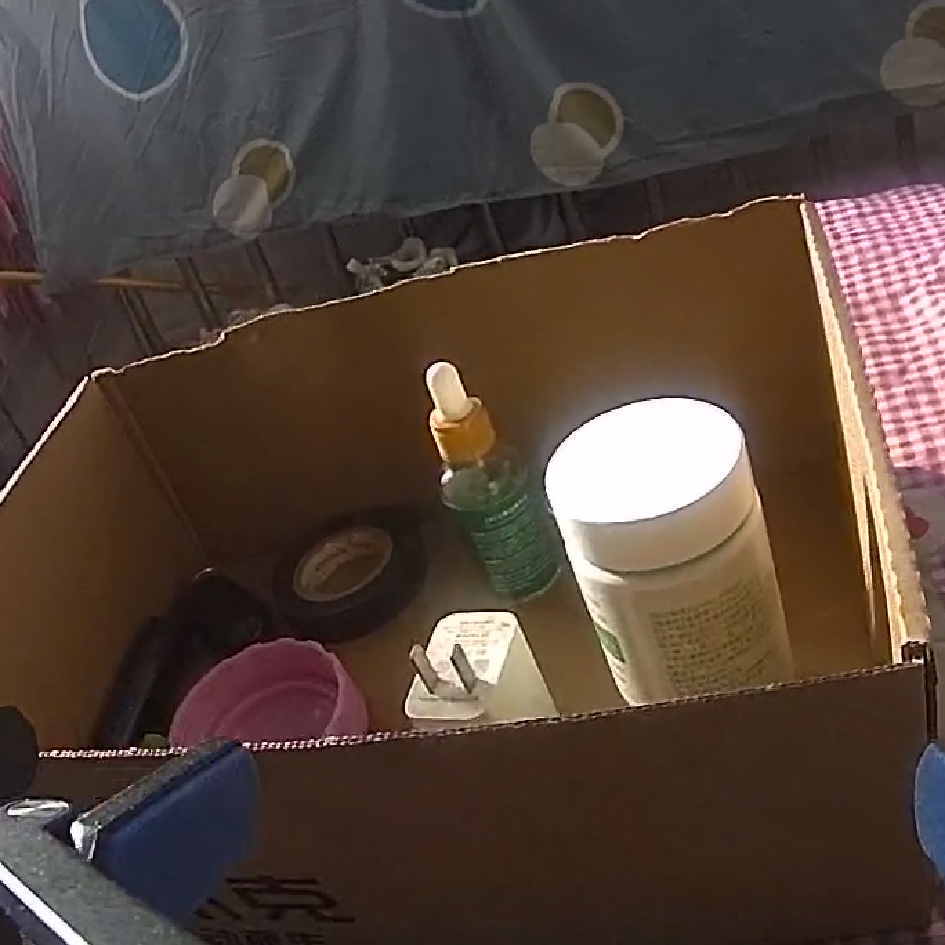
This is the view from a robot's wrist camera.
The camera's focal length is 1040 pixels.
[request] Does the black tape roll located at x=357, y=571 stretch wider than 0.04 meters?
[reply] yep
[request] i need the depth for the white bottle located at x=655, y=502
A rough figure will do.
[reply] 0.23 meters
[request] How far apart, point to point, are the cardboard box located at x=739, y=821 and the white bottle located at x=655, y=502? A rough figure will do.
[reply] 0.07 meters
